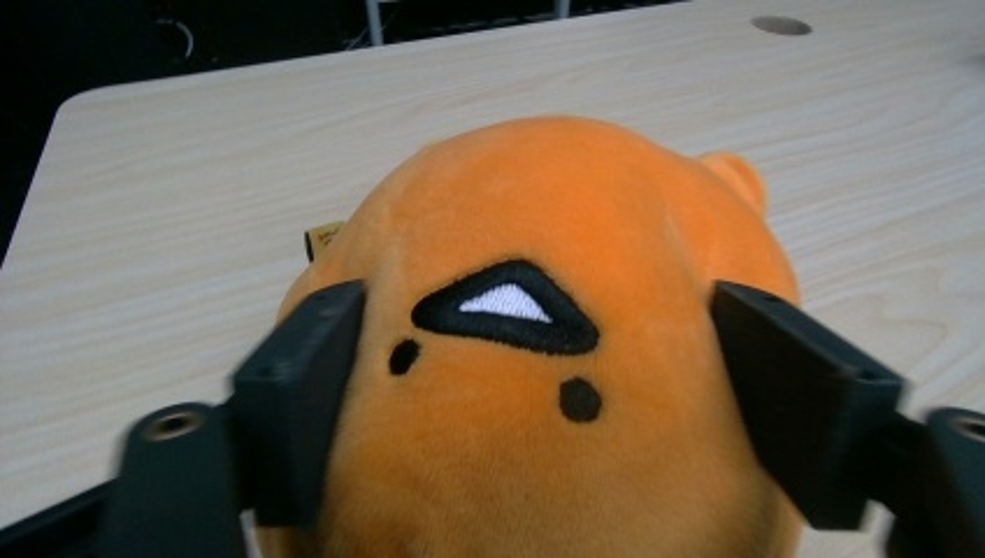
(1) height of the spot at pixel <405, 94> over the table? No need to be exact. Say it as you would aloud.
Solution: Zero millimetres.
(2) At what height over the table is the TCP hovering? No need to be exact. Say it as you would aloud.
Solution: Sixty-nine millimetres.
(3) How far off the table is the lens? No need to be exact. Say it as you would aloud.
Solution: One hundred fifty-four millimetres.
